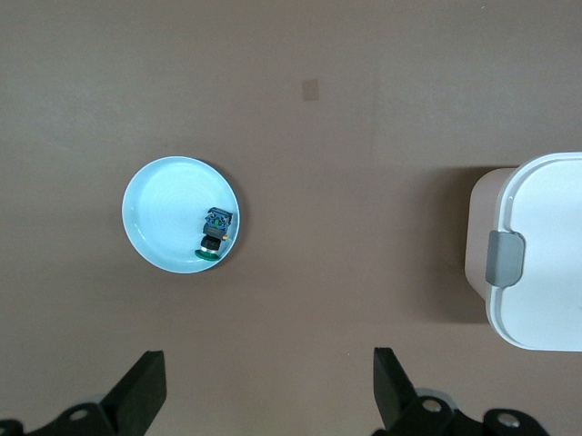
Give the depth of point (88,233) relative to the camera.
Answer:
Roughly 57.7 centimeters.
Point (557,43) — depth?
Answer:
49.2 centimeters or so.
Where along the depth axis is point (102,64), counting from the camera?
Answer:
52.5 centimeters.
